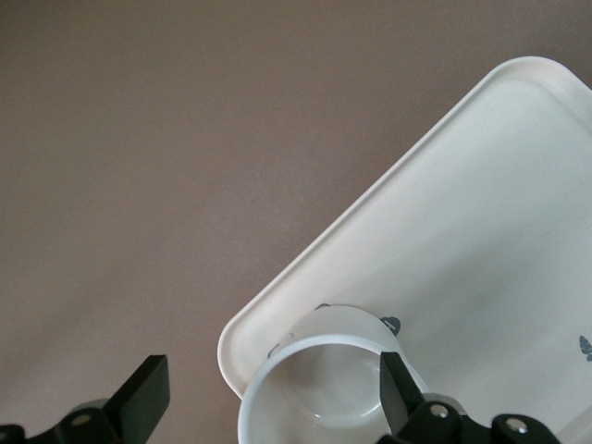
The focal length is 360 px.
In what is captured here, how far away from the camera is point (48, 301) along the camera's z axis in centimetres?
28.1

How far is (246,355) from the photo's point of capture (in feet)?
0.84

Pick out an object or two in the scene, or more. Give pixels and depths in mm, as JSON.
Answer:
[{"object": "white cup", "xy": [319, 394], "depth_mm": 248}]

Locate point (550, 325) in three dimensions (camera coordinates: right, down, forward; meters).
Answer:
(0.167, 0.066, 0.235)

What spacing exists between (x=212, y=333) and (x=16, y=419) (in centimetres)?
17.8

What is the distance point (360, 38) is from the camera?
252 millimetres

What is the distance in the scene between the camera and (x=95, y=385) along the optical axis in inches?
10.85

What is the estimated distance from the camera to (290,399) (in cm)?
24.4

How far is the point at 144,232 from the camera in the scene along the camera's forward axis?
0.890 feet

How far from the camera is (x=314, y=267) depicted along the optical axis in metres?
0.25

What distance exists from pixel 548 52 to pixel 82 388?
41.5cm

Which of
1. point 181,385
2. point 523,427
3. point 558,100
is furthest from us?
point 181,385

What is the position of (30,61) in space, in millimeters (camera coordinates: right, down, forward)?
(-213, -131, 283)

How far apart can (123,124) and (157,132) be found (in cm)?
2.9

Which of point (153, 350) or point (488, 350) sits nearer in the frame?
point (488, 350)

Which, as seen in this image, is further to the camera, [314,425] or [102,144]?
[102,144]

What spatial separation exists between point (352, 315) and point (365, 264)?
4.3cm

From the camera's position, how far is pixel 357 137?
252 mm
